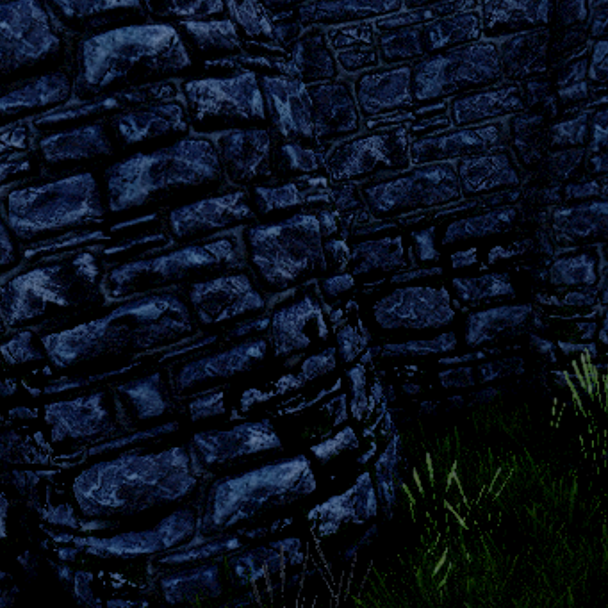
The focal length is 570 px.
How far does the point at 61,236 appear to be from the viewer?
5129 millimetres

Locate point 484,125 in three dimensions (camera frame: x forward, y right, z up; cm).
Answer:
(855, 262, 255)

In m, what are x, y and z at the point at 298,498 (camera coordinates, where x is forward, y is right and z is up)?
(5.48, -0.05, -1.94)

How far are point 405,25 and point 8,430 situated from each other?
7357 millimetres

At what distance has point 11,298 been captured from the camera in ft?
17.5

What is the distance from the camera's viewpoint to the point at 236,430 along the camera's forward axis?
547 cm

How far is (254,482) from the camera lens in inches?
213

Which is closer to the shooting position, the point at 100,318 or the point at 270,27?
the point at 100,318

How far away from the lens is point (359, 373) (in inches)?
245

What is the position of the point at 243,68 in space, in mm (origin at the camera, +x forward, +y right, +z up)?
(5683, -578, 2208)

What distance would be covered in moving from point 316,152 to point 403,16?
3.24 m

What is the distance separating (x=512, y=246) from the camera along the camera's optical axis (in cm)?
877

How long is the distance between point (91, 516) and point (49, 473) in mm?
648

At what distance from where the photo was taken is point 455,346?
903 cm

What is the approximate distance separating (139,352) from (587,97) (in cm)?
670

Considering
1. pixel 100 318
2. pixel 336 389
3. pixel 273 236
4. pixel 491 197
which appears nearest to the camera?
pixel 100 318

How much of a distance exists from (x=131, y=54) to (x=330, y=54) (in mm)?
4099

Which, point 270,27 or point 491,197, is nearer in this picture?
point 270,27

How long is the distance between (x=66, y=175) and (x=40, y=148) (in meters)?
0.31

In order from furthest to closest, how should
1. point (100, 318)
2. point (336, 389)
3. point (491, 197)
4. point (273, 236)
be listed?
point (491, 197) > point (336, 389) > point (273, 236) > point (100, 318)

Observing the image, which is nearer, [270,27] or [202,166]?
[202,166]

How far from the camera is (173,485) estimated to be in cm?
542

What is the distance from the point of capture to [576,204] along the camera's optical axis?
7862 millimetres
